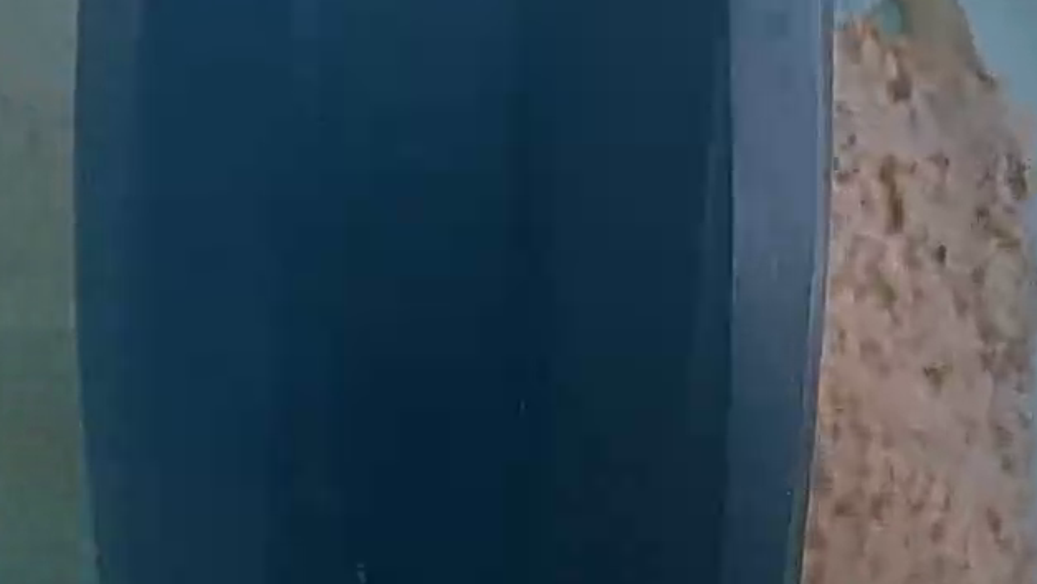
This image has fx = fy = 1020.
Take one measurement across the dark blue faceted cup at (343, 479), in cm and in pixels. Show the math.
Real size ≈ 5.5 cm
Edge pixels: (87, 473), (806, 491)
Size in the image = sqrt((806 - 87)^2 + (491 - 473)^2) = 719 px
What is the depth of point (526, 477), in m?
0.06
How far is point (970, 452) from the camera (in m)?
0.18
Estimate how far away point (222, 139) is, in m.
0.06
